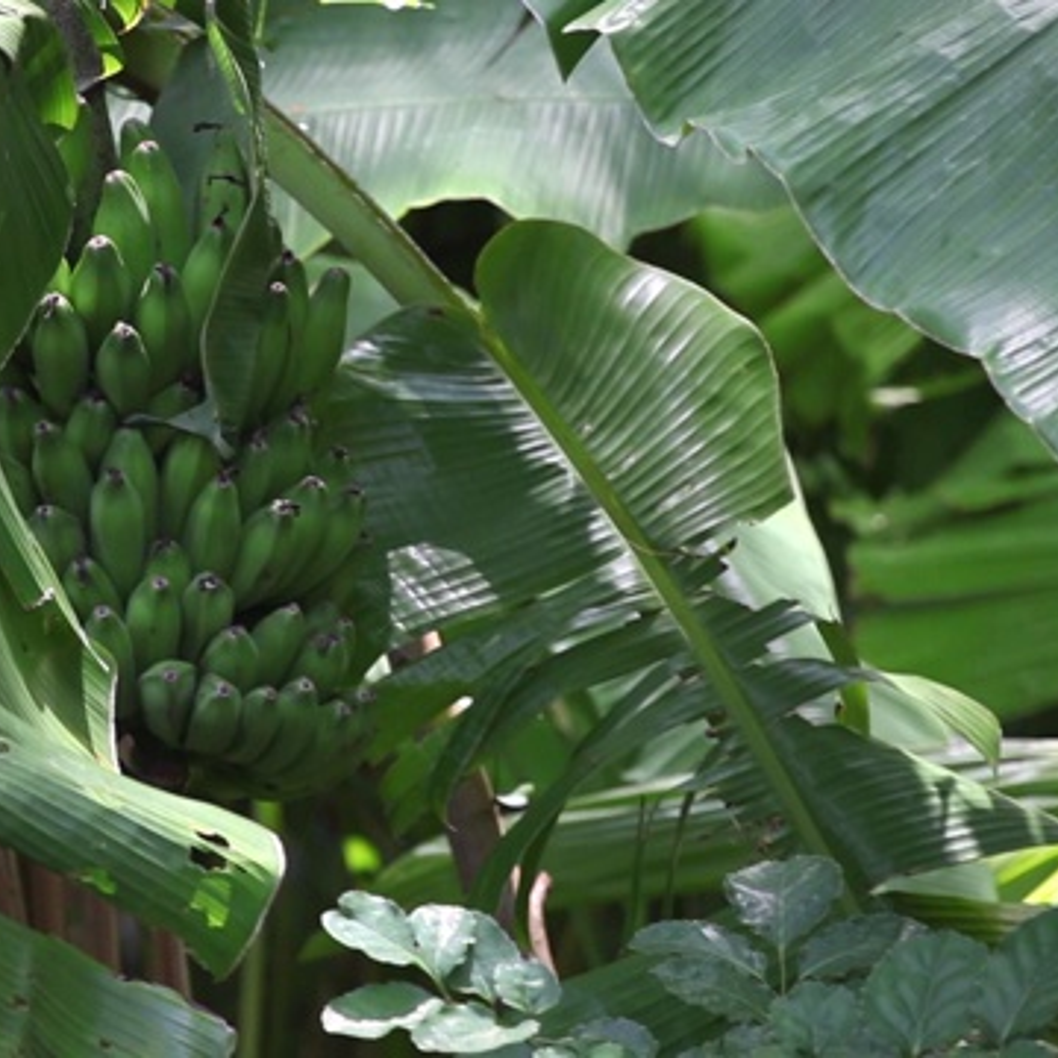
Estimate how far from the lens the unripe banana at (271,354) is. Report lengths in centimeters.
288.8 cm from the camera.
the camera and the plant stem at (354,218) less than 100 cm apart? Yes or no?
no
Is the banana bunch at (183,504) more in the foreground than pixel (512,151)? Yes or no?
yes
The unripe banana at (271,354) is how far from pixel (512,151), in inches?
Somewhere around 42.0 in.
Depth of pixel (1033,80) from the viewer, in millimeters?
Pixel (1033,80) sits about 2769 mm away.
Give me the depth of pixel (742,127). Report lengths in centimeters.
It's about 280.3 cm away.
